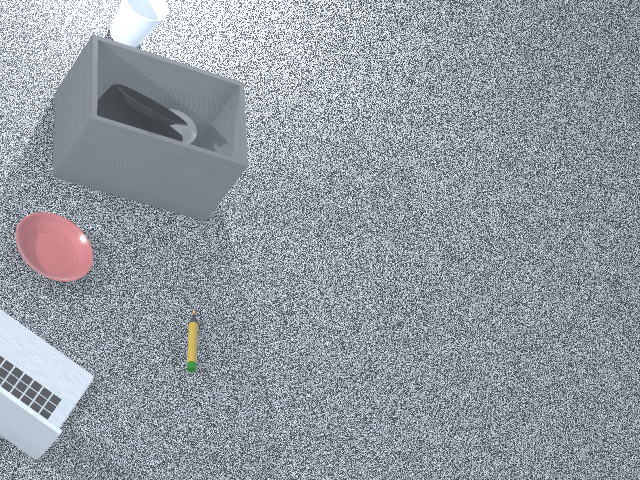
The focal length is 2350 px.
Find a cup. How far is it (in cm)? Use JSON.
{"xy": [137, 20], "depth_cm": 436.5}
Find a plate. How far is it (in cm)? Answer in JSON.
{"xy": [150, 107], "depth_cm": 421.9}
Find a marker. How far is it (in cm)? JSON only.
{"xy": [192, 344], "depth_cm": 405.1}
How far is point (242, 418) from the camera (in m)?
4.027
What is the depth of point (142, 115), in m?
4.208
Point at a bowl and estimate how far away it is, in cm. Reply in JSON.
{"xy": [54, 246], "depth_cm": 404.5}
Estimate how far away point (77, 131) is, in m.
4.085
